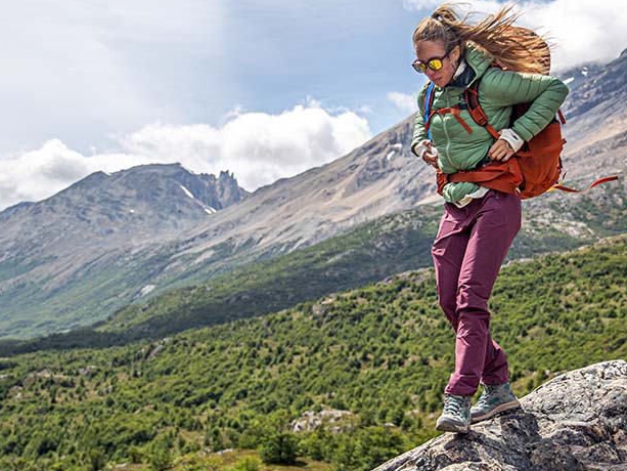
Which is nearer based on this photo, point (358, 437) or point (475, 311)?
point (475, 311)

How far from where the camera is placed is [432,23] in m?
6.64

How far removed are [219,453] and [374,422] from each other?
2095cm

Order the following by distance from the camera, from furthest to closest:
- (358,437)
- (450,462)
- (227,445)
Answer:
(227,445), (358,437), (450,462)

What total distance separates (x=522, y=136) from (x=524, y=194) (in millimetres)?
764

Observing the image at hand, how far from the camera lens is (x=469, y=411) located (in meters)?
6.50

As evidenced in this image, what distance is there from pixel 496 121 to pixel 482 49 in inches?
32.1

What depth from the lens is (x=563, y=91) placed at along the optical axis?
6323 mm

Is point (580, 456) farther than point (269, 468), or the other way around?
point (269, 468)

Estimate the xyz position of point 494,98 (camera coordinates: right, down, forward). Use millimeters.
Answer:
(2012, -1515, 6491)

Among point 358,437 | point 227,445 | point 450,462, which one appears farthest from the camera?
point 227,445

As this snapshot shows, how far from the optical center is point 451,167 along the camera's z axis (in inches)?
271

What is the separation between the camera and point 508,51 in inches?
260

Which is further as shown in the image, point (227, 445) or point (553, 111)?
point (227, 445)

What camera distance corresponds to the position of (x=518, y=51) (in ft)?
21.7

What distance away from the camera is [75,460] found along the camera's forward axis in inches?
2933

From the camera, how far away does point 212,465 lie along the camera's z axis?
163ft

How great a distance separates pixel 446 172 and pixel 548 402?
3026mm

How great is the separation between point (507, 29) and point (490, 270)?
276cm

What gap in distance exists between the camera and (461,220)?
689cm

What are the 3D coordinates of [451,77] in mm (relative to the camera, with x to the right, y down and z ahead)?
(1582, -1804, 6696)

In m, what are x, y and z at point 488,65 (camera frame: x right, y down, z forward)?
(1.96, -1.90, 6.55)

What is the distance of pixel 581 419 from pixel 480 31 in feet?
14.7
